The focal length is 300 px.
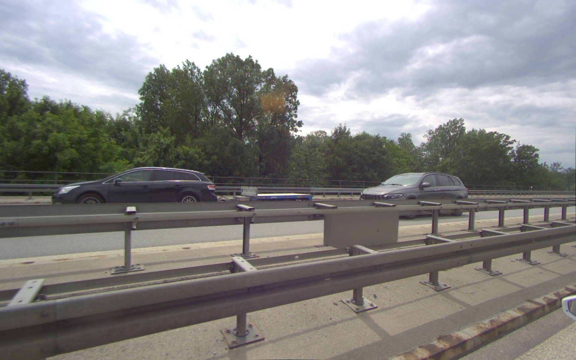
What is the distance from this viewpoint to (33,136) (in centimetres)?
2106

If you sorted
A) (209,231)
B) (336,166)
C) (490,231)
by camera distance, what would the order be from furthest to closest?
(336,166) → (209,231) → (490,231)

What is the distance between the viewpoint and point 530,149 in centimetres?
6113

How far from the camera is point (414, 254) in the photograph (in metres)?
3.16

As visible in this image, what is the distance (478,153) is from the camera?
2233 inches

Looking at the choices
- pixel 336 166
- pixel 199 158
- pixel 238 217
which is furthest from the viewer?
pixel 336 166

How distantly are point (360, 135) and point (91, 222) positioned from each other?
4261cm

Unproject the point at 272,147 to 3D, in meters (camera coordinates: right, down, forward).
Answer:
(-2.32, -4.38, 39.00)

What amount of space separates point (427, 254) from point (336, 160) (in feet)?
112

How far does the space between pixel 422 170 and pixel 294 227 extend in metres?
57.9

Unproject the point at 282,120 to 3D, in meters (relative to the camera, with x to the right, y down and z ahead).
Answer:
(-1.17, -9.03, 45.14)

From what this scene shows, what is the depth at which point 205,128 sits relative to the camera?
3875cm

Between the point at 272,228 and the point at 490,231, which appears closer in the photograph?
the point at 490,231

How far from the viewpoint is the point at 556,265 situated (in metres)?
4.87

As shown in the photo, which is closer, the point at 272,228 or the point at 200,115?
the point at 272,228

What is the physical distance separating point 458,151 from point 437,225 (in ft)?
198

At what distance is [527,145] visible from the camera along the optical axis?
5979 cm

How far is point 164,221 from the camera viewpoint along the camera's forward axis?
3634 mm

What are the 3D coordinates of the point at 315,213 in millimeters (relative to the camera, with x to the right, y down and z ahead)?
(401, 490, 4757)

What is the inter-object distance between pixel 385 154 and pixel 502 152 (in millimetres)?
32667

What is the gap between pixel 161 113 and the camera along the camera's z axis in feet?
159

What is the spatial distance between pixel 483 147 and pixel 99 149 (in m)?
60.8

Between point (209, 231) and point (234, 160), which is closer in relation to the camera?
point (209, 231)
